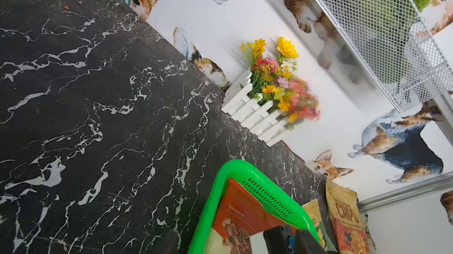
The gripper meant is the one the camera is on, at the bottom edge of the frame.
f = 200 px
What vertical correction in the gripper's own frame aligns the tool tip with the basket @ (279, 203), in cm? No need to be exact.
The gripper should go 23cm down.
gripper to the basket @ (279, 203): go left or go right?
My answer: right.
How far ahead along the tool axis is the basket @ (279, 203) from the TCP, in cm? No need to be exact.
Looks like 24cm.
